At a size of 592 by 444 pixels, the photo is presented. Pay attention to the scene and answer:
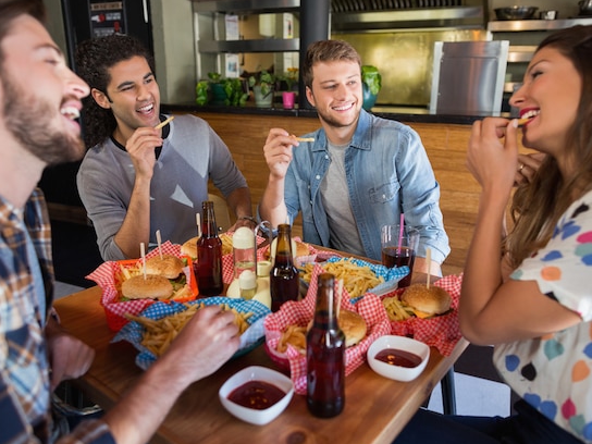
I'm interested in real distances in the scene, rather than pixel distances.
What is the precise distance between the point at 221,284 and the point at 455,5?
17.6 feet

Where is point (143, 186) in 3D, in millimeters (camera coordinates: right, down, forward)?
(-587, -136, 1854)

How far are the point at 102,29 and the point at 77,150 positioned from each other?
15.3 ft

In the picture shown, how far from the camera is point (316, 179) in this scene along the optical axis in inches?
88.3

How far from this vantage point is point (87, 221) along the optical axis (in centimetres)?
518

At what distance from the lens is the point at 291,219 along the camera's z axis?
2.23m

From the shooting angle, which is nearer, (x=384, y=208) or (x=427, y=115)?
(x=384, y=208)

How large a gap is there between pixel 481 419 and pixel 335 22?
583 cm

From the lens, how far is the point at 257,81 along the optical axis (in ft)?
16.4

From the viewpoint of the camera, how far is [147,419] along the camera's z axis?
869 mm

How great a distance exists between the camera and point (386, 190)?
6.93 ft

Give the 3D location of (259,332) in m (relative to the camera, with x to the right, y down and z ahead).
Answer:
(-0.09, 0.26, 1.14)

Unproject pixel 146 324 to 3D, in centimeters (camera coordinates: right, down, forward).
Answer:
(-36, 25, 115)

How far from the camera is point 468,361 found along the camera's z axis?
2583 mm

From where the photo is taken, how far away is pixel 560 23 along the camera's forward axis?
522 cm

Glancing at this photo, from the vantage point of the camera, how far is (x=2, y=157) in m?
0.86

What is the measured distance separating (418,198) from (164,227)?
1.14 metres

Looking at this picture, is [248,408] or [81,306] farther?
[81,306]

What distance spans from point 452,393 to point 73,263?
334cm

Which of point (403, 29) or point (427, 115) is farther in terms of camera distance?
point (403, 29)

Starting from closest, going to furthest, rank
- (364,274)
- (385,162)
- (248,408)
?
(248,408)
(364,274)
(385,162)

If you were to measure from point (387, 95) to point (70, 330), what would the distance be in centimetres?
595

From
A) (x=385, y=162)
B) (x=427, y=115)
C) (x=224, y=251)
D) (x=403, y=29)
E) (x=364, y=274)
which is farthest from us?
(x=403, y=29)
